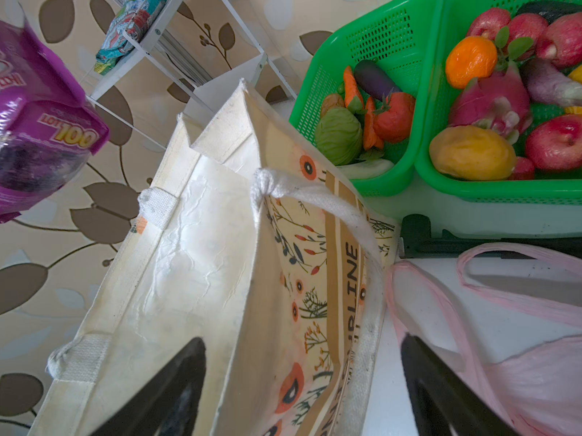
Between the pink plastic bag located at (551, 359) and the point at (432, 355), the one lying at greater depth is the pink plastic bag located at (551, 359).
Between the point at (191, 60) and the point at (581, 313), the one lying at greater depth is the point at (191, 60).
Between the point at (399, 332) and the point at (390, 100), the one lying at greater depth is the point at (390, 100).
By my estimate, the point at (141, 273) is 28.8 centimetres from the camera.
The camera is separated from the point at (132, 246) by 28.4 centimetres.
As the crow flies, the point at (390, 100) to the point at (191, 60) is 65.4 centimetres.
